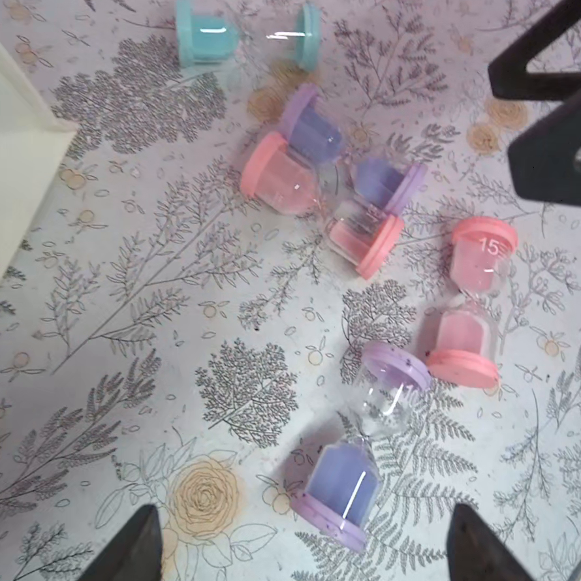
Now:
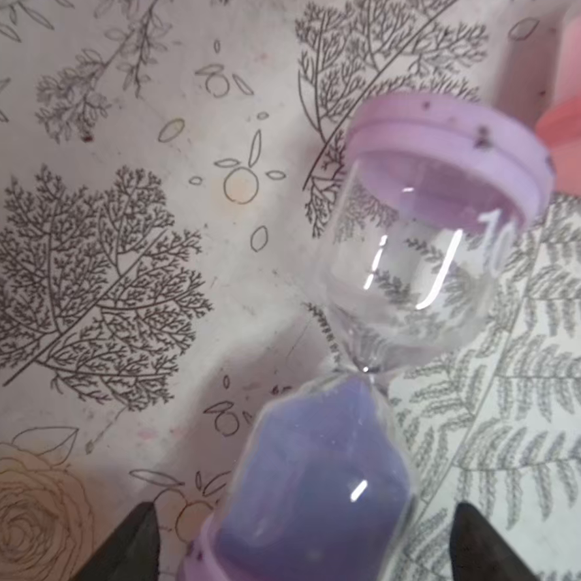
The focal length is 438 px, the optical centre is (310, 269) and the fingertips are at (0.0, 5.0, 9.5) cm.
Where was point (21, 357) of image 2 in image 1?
[217, 417]
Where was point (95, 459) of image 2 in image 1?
[242, 468]
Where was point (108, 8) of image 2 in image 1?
[271, 279]
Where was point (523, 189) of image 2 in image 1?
[421, 380]
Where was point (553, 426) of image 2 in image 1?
[434, 480]
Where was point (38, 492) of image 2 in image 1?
[216, 479]
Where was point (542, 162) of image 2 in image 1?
[426, 372]
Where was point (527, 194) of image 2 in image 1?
[421, 381]
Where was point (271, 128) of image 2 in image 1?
[329, 336]
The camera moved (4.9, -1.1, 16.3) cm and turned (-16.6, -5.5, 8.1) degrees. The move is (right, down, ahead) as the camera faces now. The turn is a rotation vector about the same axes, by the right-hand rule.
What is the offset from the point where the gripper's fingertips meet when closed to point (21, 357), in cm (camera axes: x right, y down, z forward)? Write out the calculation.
Same point in image 1: (217, 417)
Lens distortion: small
Corrected for the turn = (217, 417) rotated by (16.6, 5.5, -8.1) degrees = (276, 292)
Shift in x = 276 − 21 = 255 px
Pixels from centre = 276 − 310 = -34 px
Depth = (focal length × move right − pixels from centre × move ahead) ÷ shift = (438 × 4.9 − (-34) × 16.3) ÷ 255 = (2146.2 − (-554.2)) ÷ 255 = 2700.4 ÷ 255 = 10.6 cm
Right of the camera = (x − centre x) × depth ÷ focal length = (21 − 310) × 10.6 ÷ 438 = -7.0 cm
Down from the camera = (y − centre y) × depth ÷ focal length = (357 − 269) × 10.6 ÷ 438 = 2.1 cm
Offset = (right, down, depth) − fingertips = (-7.0, 2.1, 10.6) − (0.0, 5.0, 9.5) = (-7.0, -2.9, 1.1) cm
Would closing now pinch that exact spot? no
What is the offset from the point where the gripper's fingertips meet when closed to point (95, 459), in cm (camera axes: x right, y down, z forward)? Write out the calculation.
Same point in image 1: (242, 468)
Lens distortion: small
Corrected for the turn = (242, 468) rotated by (16.6, 5.5, -8.1) degrees = (306, 333)
Shift in x = 306 − 95 = 211 px
Pixels from centre = 306 − 310 = -4 px
Depth = (focal length × move right − pixels from centre × move ahead) ÷ shift = (438 × 4.9 − (-4) × 16.3) ÷ 211 = (2146.2 − (-65.2)) ÷ 211 = 2211.4 ÷ 211 = 10.5 cm
Right of the camera ≈ -5.1 cm
Down from the camera ≈ 4.3 cm
Offset = (right, down, depth) − fingertips = (-5.1, 4.3, 10.5) − (0.0, 5.0, 9.5) = (-5.1, -0.7, 1.0) cm
Would closing now pinch that exact spot? no
